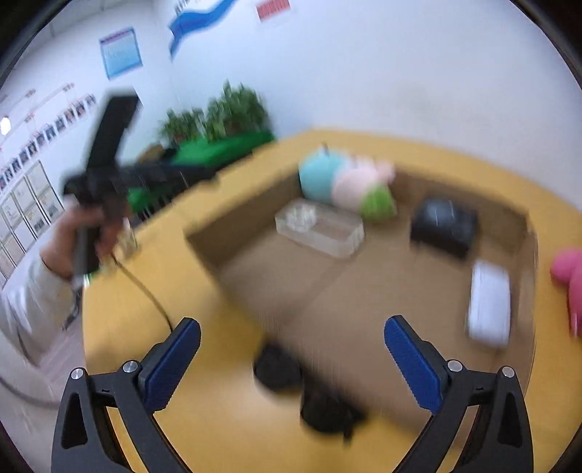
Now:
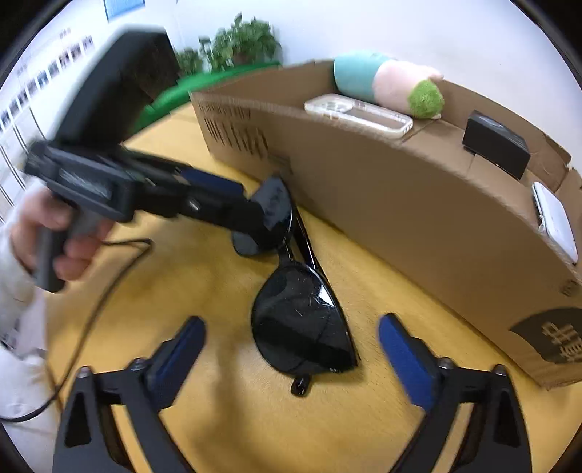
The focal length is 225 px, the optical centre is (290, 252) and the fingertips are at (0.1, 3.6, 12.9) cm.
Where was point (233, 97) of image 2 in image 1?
[213, 224]
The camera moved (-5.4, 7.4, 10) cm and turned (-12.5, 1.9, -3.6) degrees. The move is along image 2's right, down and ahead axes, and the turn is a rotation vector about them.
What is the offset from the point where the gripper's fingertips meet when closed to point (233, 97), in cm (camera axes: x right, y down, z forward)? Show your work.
In image 1: (213, 224)
Lens distortion: too large to triangulate
Depth ≈ 22.1 cm
Right of the camera ≈ -7.0 cm
Down from the camera ≈ -19.0 cm
From the fingertips = (right, down, depth) - fingertips = (-7.0, -19.0, 22.1) - (0.1, 3.6, 12.9) = (-7.1, -22.6, 9.2) cm
If I closed now, would that point be between the fingertips? no
